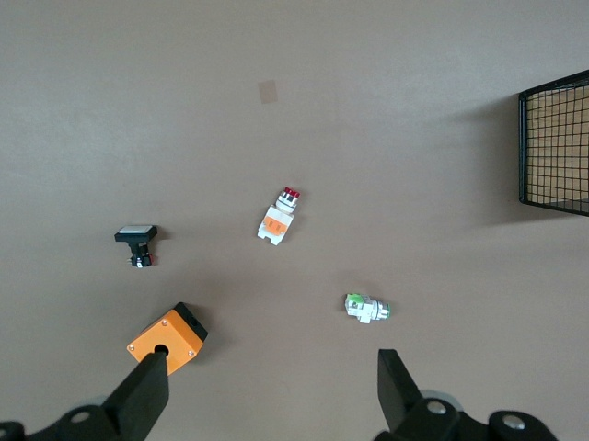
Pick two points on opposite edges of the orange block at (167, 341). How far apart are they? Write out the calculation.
Actual size ≈ 7.4 cm
Endpoints: (152, 323), (185, 363)
Size in the image = √((185 - 152)² + (363 - 323)²) = 52 px
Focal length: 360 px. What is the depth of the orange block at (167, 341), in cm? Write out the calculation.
Distance = focal length · actual size / size in the image = 360 · 7.4 / 52 = 51.2 cm
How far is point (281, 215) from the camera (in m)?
0.508
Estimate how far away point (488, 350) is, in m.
0.565
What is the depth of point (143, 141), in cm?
51.7
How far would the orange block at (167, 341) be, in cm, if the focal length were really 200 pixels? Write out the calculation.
Distance = focal length · actual size / size in the image = 200 · 7.4 / 52 = 28.5 cm
